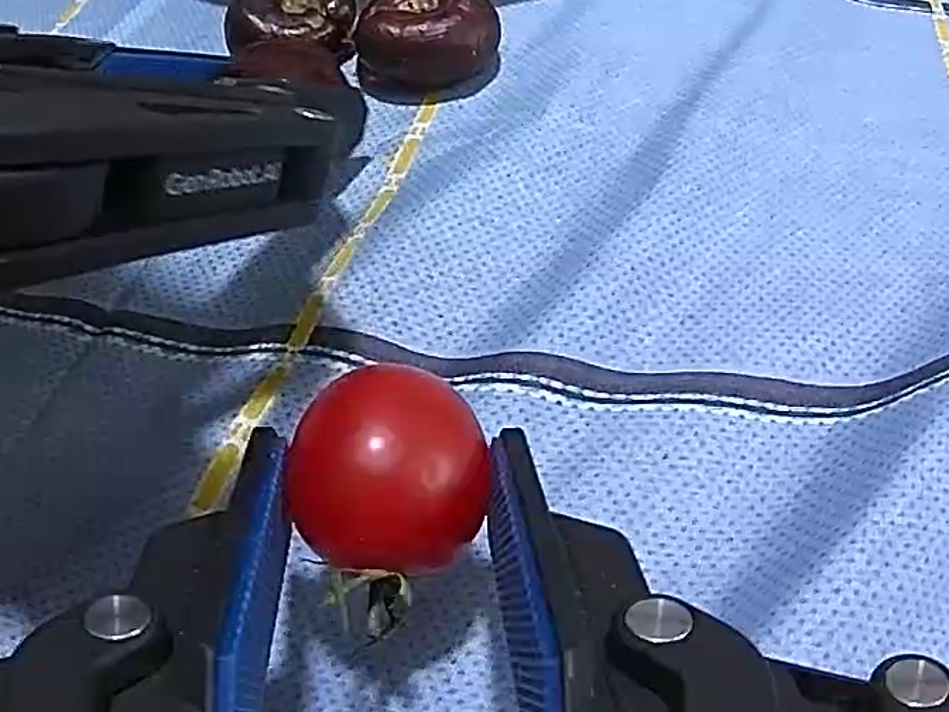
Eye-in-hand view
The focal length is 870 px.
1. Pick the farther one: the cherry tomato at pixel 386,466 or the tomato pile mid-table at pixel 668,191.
The tomato pile mid-table
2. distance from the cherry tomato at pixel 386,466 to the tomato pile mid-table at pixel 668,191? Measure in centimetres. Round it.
12 centimetres
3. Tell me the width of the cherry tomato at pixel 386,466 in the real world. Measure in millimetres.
28 millimetres
